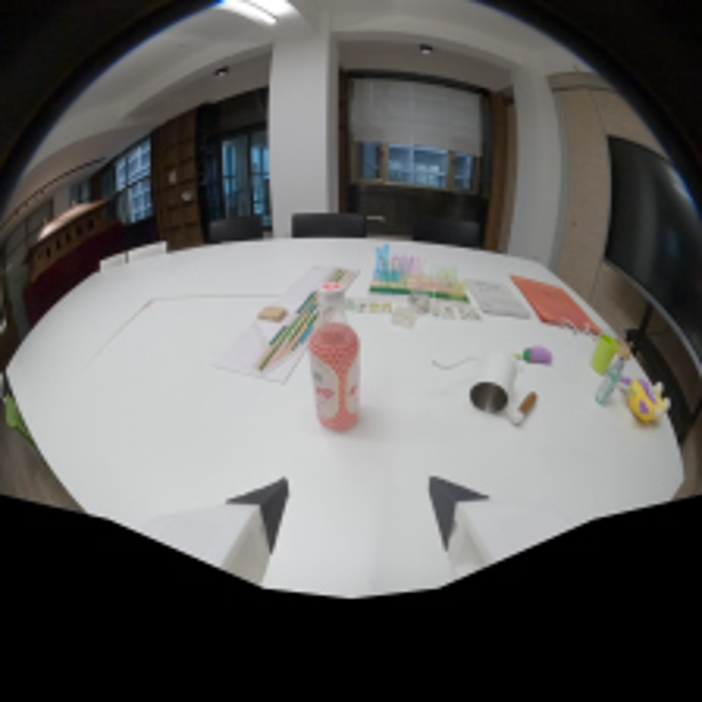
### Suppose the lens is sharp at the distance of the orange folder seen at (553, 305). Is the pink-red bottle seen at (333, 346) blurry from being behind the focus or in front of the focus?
in front of the focus

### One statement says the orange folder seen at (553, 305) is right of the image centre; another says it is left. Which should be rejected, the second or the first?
the second

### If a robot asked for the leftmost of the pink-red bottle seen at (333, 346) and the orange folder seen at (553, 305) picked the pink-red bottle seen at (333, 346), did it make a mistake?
no

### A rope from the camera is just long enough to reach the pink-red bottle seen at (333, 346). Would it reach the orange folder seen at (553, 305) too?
no

